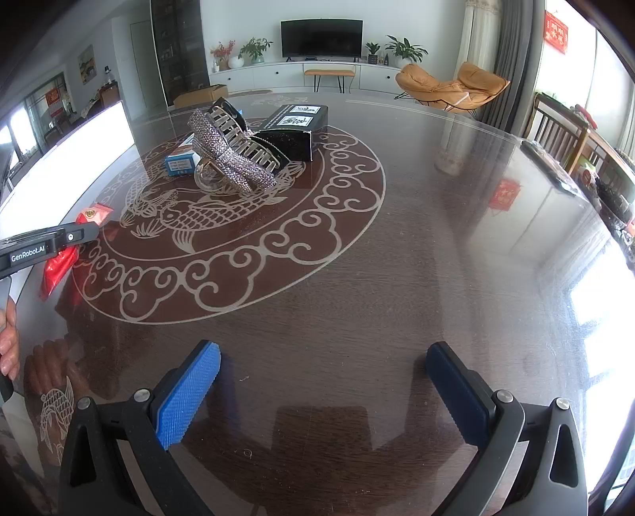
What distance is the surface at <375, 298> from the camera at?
0.133m
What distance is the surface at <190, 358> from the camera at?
0.090m
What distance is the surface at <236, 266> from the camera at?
0.146m
